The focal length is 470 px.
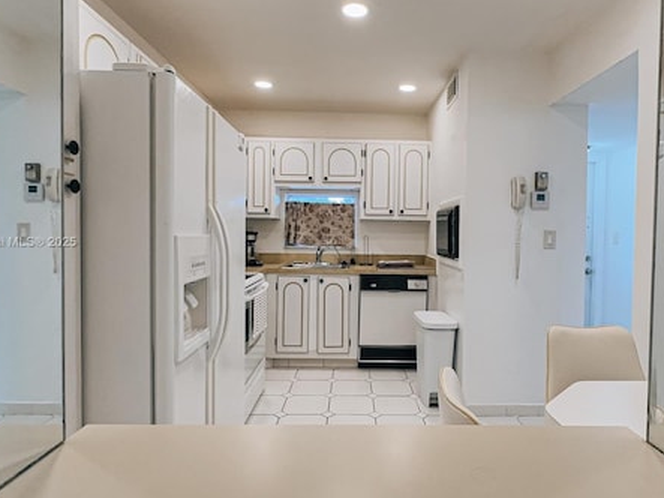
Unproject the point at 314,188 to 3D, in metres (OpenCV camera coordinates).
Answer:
(-0.18, -0.64, 4.91)

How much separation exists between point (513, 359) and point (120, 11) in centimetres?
336

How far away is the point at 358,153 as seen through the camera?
470 centimetres

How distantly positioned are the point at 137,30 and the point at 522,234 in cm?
292

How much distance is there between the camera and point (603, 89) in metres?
2.81

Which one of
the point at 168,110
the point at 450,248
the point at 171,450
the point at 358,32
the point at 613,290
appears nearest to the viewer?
the point at 171,450

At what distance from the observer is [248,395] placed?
314cm

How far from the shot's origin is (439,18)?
2.72 meters

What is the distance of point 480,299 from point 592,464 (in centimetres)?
278

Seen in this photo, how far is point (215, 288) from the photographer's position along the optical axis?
208 centimetres

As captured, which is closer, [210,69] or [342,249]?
[210,69]

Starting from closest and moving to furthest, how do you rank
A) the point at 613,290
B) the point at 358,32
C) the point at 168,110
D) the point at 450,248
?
the point at 168,110
the point at 358,32
the point at 450,248
the point at 613,290

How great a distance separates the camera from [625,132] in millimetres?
4344

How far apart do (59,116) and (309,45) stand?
105 inches

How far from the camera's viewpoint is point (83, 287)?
1.76 m

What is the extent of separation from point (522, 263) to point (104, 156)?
269cm

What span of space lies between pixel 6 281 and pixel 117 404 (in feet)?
3.61

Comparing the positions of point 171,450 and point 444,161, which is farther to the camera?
point 444,161

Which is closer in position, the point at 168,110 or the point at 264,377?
the point at 168,110

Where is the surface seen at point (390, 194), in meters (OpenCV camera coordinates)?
(0.60, -0.56, 4.72)

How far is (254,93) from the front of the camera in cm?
442

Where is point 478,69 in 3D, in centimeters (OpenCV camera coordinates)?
(104, -127, 322)

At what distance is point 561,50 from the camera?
304 cm
